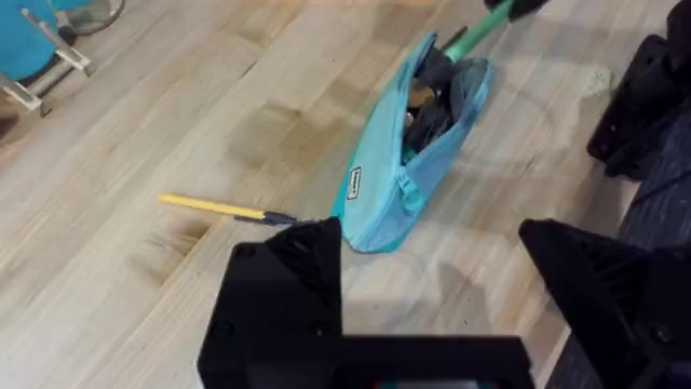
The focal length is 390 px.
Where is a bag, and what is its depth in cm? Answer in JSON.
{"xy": [387, 188], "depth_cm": 33.0}
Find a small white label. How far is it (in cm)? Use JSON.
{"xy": [353, 182], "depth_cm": 37.1}
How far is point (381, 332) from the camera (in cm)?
38.3
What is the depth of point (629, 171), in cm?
43.8
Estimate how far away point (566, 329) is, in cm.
38.9
